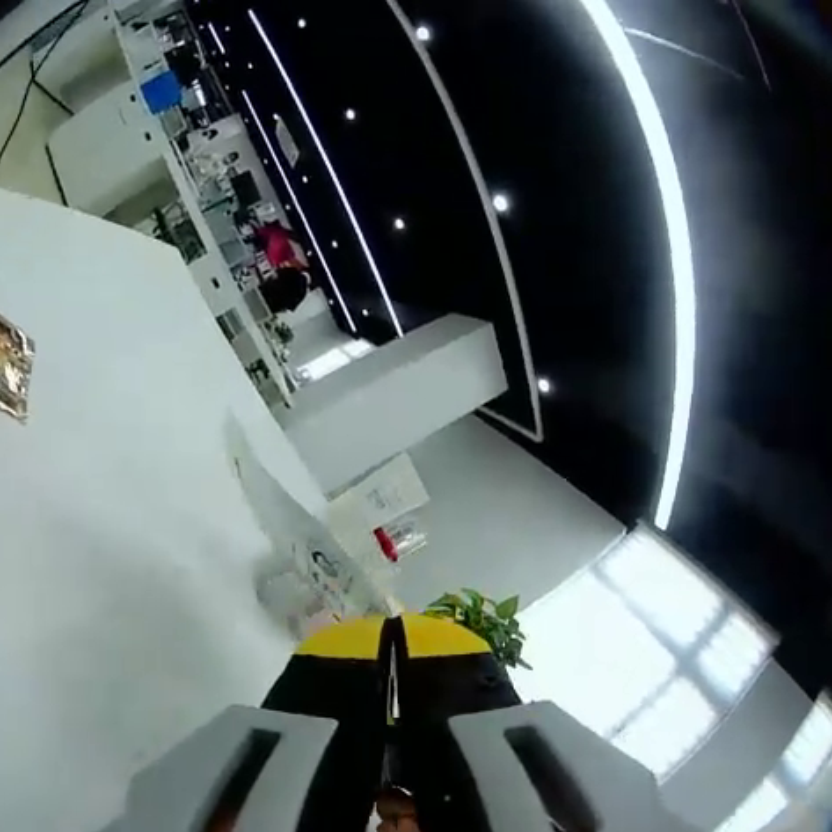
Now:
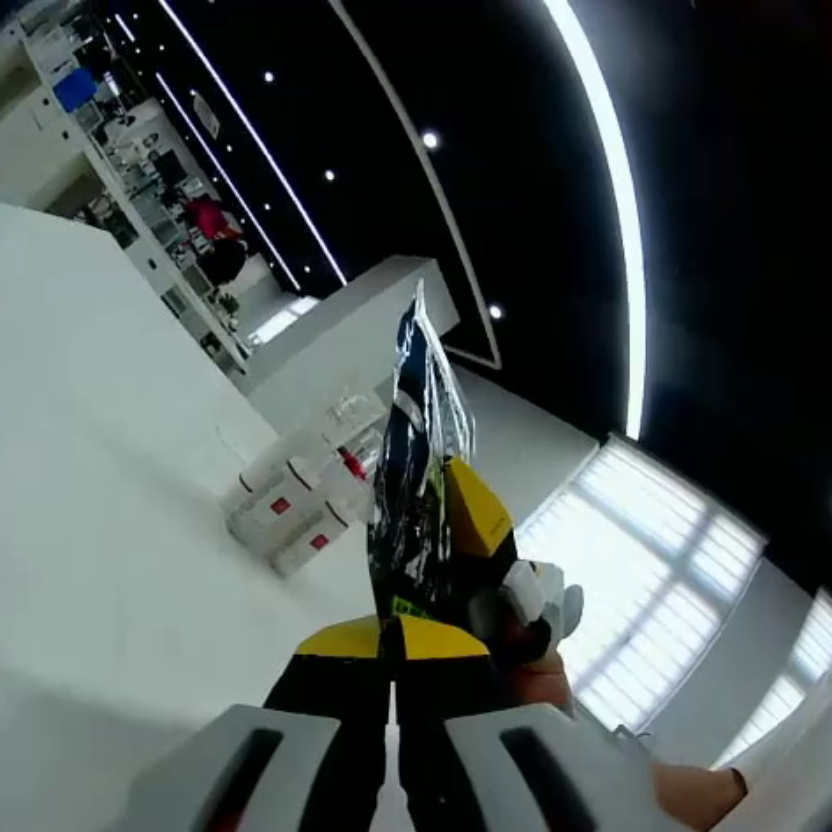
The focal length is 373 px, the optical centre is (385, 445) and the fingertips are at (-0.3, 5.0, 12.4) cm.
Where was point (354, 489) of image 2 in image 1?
[384, 571]
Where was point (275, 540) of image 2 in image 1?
[299, 607]
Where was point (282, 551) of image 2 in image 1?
[304, 617]
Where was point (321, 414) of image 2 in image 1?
[364, 494]
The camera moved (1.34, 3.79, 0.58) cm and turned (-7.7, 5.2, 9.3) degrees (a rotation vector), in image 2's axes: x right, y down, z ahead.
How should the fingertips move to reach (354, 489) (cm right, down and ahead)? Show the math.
In image 1: (384, 571)
Lens distortion: too large to triangulate
Depth: about 35.6 cm
Right of the camera = (x - centre x) * depth / focal length = (354 - 385) * 35.6 / 373 = -3.0 cm
Down from the camera = (y - centre y) * depth / focal length = (489 - 445) * 35.6 / 373 = 4.2 cm
From the fingertips = (right, down, depth) - fingertips = (-3.0, 4.2, 35.6) - (-0.3, 5.0, 12.4) = (-2.7, -0.8, 23.2) cm
Between the fingers? no
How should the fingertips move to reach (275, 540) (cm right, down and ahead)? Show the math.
In image 1: (299, 607)
Lens distortion: too large to triangulate
Depth: about 32.3 cm
Right of the camera: about -10.1 cm
Down from the camera: about 8.8 cm
From the fingertips = (right, down, depth) - fingertips = (-10.1, 8.8, 32.3) - (-0.3, 5.0, 12.4) = (-9.8, 3.8, 19.9) cm
Between the fingers? no
